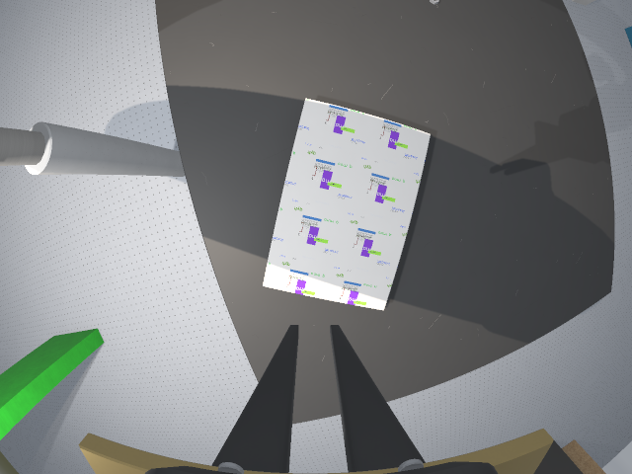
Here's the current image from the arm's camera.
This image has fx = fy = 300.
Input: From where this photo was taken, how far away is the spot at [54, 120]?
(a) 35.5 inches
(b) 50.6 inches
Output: (a)
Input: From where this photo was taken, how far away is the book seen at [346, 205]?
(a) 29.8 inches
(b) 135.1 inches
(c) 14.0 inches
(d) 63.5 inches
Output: (c)
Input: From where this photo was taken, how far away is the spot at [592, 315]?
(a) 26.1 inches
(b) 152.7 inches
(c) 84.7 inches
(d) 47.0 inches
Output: (d)
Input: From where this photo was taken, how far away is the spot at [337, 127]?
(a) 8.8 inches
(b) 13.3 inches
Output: (b)
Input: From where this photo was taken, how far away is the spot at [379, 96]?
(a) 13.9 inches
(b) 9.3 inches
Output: (a)
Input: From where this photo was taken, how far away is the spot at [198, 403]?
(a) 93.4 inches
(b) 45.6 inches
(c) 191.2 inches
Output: (b)
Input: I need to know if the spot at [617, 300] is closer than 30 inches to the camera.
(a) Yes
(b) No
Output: (b)
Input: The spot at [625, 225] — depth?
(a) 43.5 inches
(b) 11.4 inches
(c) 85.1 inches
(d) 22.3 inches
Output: (a)
